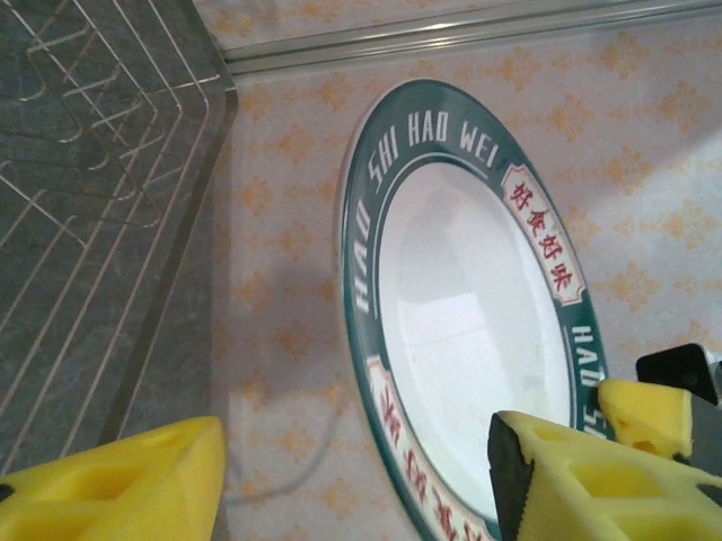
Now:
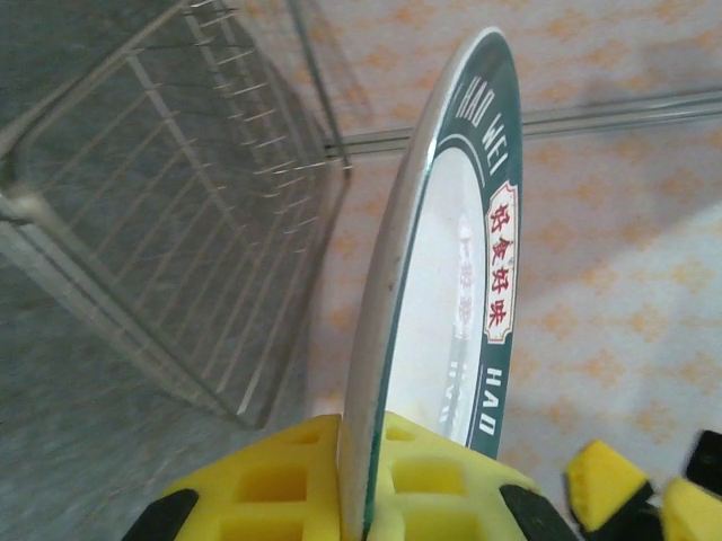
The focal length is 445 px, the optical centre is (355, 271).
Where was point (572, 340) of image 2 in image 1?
hidden
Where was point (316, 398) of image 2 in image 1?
[229, 392]
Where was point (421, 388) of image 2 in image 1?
moved
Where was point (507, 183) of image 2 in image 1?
moved
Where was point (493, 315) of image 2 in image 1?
moved
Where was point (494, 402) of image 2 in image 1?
moved
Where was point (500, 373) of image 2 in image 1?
moved
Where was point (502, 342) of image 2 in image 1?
moved
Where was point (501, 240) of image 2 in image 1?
moved
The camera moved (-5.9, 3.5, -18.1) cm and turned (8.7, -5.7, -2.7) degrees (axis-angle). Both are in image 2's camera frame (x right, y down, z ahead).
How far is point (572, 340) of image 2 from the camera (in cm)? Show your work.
Match in image 1: hidden, so can't triangulate
Estimated depth ≈ 69.0 cm
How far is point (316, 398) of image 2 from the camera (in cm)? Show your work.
Match in image 1: (229, 392)
Lens distortion: small
With the camera's turn undone = (229, 392) rotated by (-8.7, 5.7, 2.7) degrees = (263, 459)
Parallax in y = 459 − 398 = 61 px
Pixels from centre = 459 − 271 = 188 px
Depth = (focal length × move down − pixels from centre × move ahead) ÷ parallax = (445 × 3.5 − 188 × (-18.1)) ÷ 61 = (1557.5 − (-3402.8)) ÷ 61 = 4960.3 ÷ 61 = 81.3 cm
